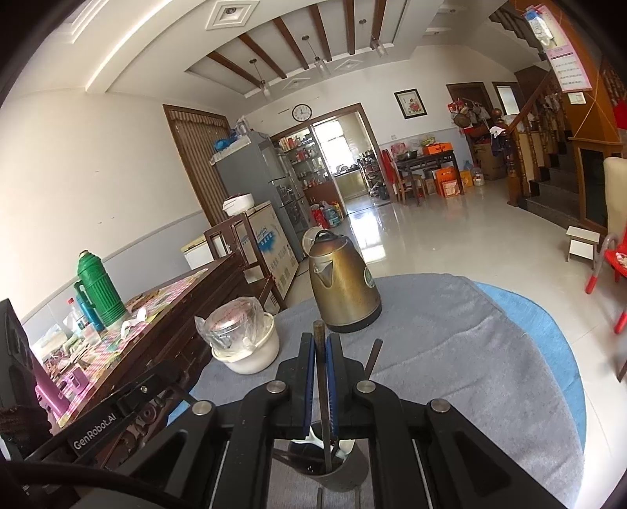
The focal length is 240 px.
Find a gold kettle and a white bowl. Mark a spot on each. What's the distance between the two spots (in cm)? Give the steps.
Gold kettle: pixel (347, 296), depth: about 52.8 cm
White bowl: pixel (236, 205), depth: about 223.4 cm
Gap across the image: about 115.1 cm
Depth gap = 223.4 - 52.8 = 170.6 cm
Distance = sqrt(gap across the image^2 + depth gap^2) = sqrt(115.1^2 + 170.6^2) = 205.8 cm
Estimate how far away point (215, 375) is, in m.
0.58
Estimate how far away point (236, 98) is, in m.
2.94
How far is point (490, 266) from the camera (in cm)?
148.3
